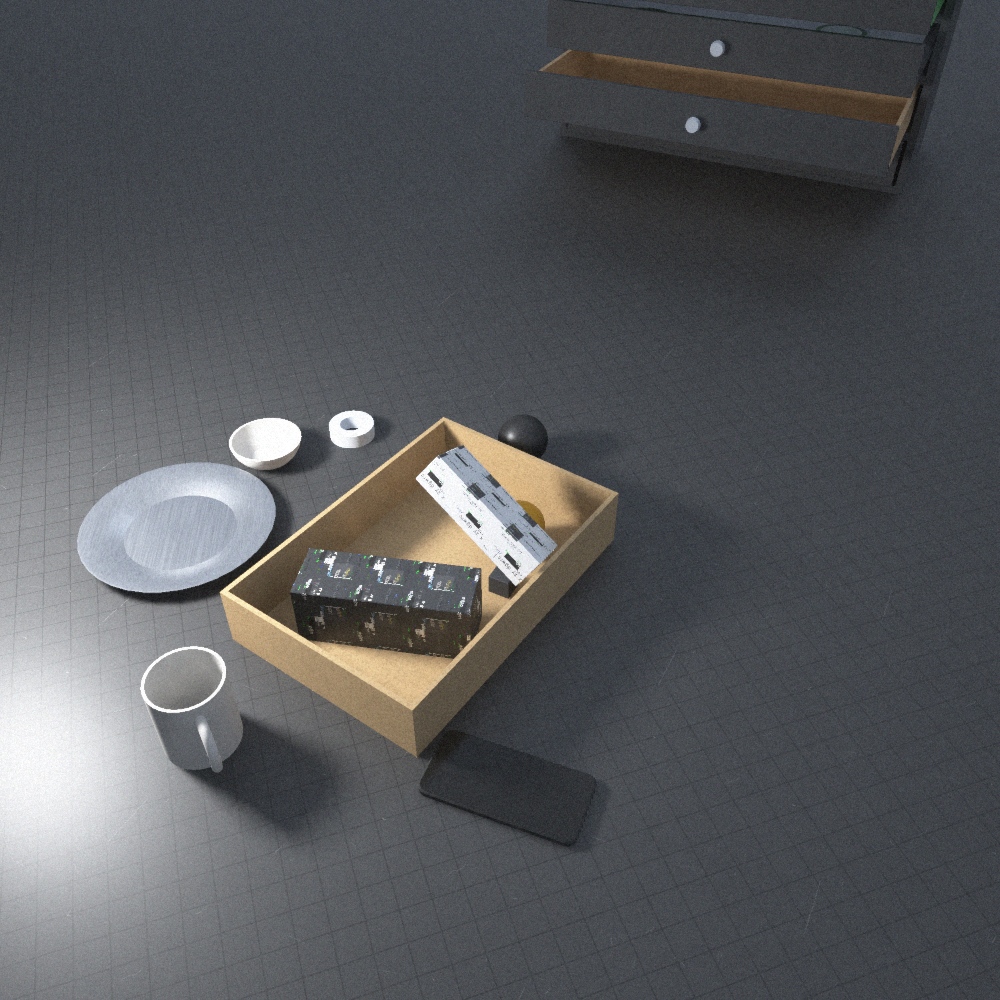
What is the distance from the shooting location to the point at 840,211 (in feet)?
6.149

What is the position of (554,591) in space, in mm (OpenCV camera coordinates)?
(61, 103, 1072)

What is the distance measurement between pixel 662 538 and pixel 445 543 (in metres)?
0.265

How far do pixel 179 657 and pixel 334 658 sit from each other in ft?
0.489

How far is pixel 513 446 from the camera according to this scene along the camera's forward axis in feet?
4.060

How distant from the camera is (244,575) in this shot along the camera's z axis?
1.019 metres

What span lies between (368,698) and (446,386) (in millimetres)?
611

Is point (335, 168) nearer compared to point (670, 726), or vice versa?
point (670, 726)

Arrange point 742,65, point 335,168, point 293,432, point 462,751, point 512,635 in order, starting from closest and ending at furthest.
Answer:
point 462,751
point 512,635
point 293,432
point 742,65
point 335,168

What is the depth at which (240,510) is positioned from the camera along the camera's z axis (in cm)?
120.0

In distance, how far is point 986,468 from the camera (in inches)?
50.13

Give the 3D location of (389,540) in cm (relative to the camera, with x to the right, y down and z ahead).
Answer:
(-13.5, 4.9, 116.4)

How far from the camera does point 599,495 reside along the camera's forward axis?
3.718 feet

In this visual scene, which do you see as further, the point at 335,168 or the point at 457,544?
the point at 335,168

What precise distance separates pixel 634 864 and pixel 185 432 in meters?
0.848

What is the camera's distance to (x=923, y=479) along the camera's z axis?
1.256 metres

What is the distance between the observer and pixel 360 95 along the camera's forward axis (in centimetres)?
238.3
